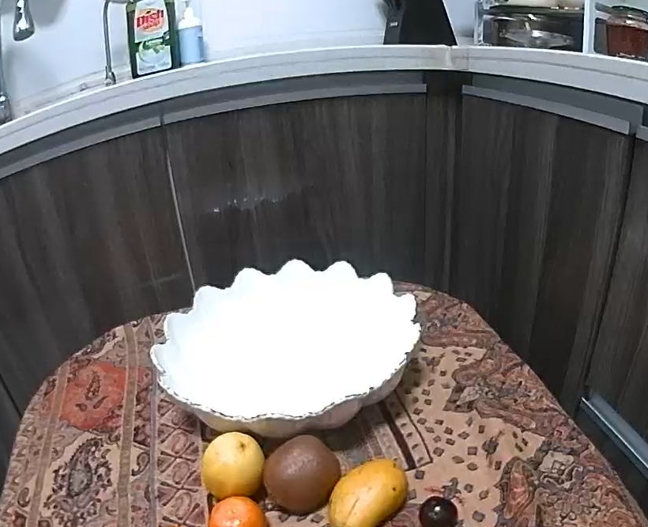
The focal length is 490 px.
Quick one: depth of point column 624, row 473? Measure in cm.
44.9cm.
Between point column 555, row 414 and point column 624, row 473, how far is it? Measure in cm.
15.4cm.
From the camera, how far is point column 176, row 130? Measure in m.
0.670m.
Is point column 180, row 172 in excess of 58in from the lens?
No.
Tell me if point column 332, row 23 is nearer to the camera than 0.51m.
No.
